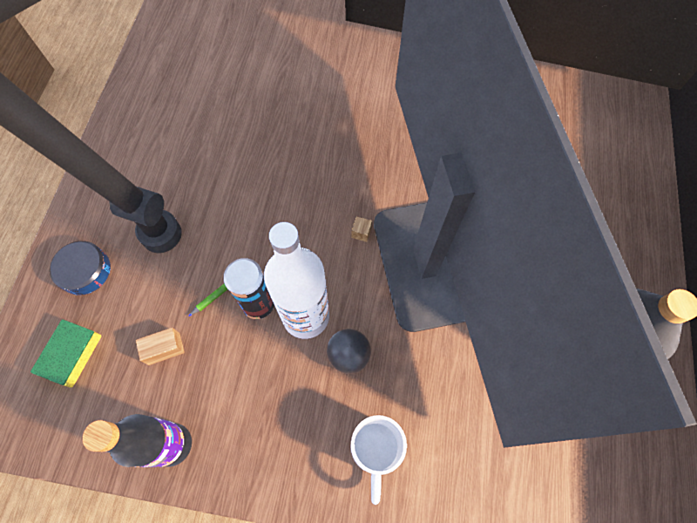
Query: At what distance from the camera does the mug at (378, 449) appear in m?
Result: 0.717
Query: Please tell me whether the can at (248, 288) or the block at (361, 228) is farther from the camera.
Result: block
Query: Quick one: depth of the point at (50, 275) in m?
Result: 0.790
Query: i need the depth for the point at (644, 180)
Measure in m.
Result: 0.895
Query: How far away does the point at (604, 435) sit from the point where this was shot in m?
Result: 0.386
Query: What's the distance to the point at (47, 0) from the camera position in m?
Result: 2.094
Query: Find the depth of the point at (659, 75). Measure in m.
Result: 0.776
Query: What is the true 3D distance from the point at (47, 0) to the block at (361, 228) in m?
Result: 2.096
